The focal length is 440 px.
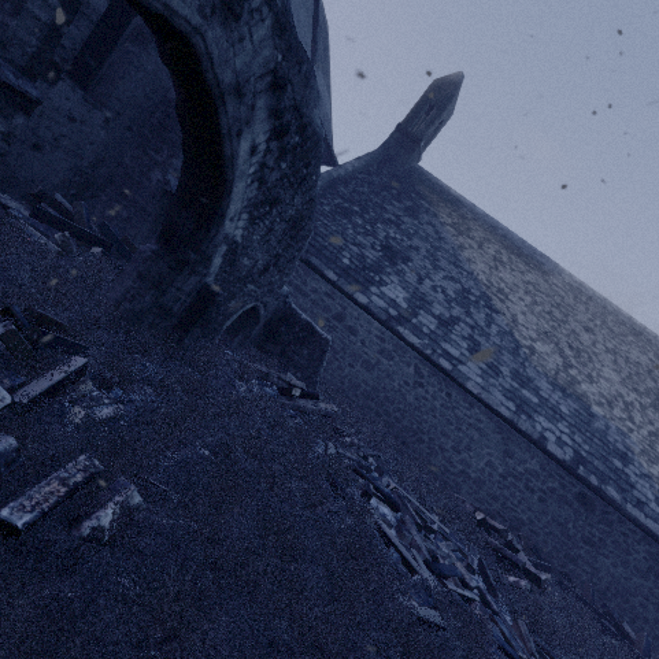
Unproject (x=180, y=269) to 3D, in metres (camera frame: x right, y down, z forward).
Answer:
(-2.20, -0.89, 6.37)

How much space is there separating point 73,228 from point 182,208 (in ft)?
11.8

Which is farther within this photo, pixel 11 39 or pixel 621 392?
pixel 621 392

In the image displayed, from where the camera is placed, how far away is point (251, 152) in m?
5.82

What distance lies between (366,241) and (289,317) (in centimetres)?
519

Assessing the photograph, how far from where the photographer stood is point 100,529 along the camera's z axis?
298 cm

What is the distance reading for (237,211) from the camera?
6501 millimetres

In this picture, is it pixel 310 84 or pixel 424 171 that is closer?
pixel 310 84

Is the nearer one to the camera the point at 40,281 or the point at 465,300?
the point at 40,281

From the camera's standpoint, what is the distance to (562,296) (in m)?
17.1

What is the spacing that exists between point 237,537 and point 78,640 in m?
1.81

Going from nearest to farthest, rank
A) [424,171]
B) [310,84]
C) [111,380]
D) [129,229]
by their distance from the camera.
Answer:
[111,380] < [310,84] < [129,229] < [424,171]

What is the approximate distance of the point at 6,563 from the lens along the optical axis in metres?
2.49

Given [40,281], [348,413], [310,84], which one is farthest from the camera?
[348,413]

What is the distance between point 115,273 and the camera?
27.6ft

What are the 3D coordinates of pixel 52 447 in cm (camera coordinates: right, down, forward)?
(-207, 88, 321)

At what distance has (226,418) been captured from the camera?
612 centimetres

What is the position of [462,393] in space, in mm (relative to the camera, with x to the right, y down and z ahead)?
(3763, 1828, 12586)

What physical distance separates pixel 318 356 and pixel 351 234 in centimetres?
561

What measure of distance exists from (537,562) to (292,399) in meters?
7.89

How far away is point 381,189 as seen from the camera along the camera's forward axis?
1699 centimetres

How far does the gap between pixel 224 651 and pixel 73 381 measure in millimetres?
2938

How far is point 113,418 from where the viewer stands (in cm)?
470
